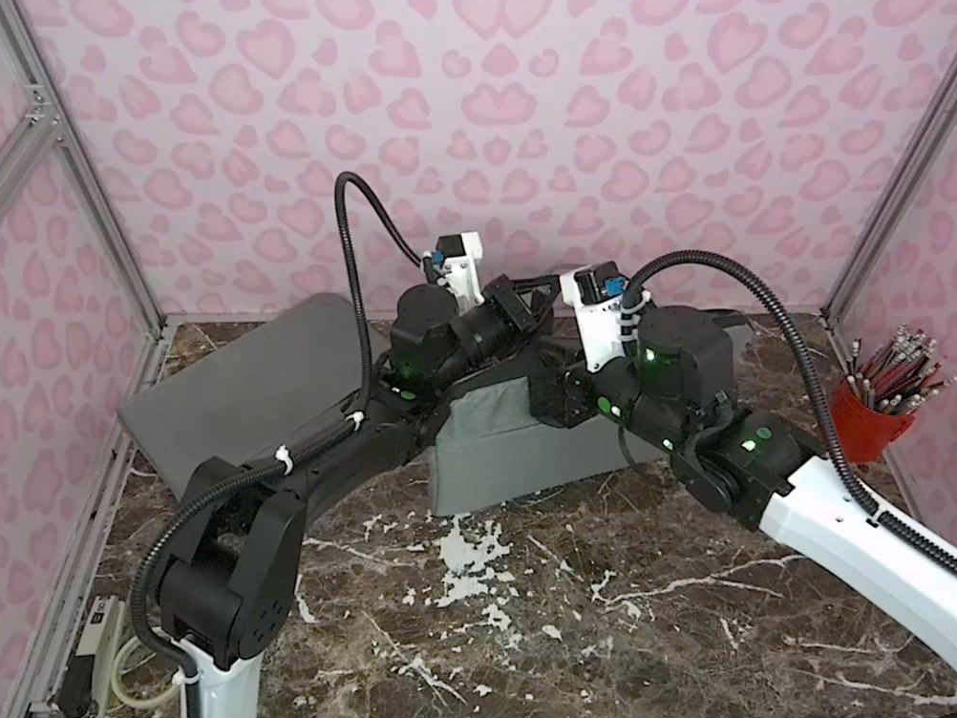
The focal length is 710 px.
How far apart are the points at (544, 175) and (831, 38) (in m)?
0.405
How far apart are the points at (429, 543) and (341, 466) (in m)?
0.405
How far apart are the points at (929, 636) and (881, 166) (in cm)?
83.0
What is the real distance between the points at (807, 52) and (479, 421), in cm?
65.6
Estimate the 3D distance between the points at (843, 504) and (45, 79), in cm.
101.6
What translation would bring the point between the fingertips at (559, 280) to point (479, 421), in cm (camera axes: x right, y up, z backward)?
-9.3, -16.1, 4.4
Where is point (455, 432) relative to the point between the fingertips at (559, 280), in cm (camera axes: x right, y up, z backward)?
-12.0, -17.3, 3.8
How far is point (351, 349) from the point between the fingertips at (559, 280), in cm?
26.9
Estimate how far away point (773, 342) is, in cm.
119.7
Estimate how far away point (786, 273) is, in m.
1.215
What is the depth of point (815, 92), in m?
0.974
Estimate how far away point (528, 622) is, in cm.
89.5
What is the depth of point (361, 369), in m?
0.693
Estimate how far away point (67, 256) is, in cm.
103.2
